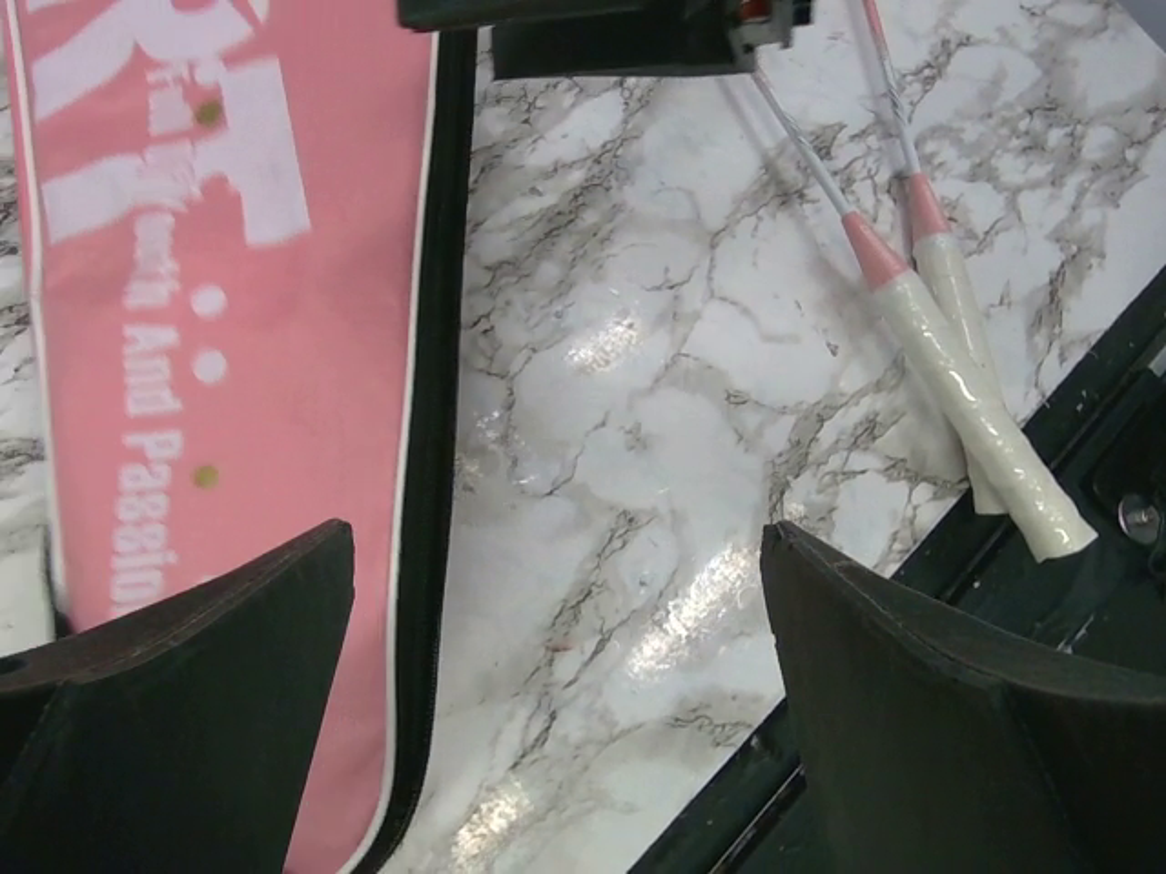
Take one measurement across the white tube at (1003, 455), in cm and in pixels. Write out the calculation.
Actual size ≈ 16.1 cm
Endpoints: (885, 283), (1070, 553)
Size in the image = √((1070 - 885)² + (553 - 283)²) = 327 px
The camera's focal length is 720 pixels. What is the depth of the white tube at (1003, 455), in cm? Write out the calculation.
Depth = focal length × actual size / size in the image = 720 × 16.1 / 327 = 35.4 cm
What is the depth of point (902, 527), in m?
0.380
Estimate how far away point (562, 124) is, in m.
0.390
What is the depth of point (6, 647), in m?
0.270
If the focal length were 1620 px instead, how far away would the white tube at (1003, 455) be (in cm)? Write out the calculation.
Depth = focal length × actual size / size in the image = 1620 × 16.1 / 327 = 79.8 cm
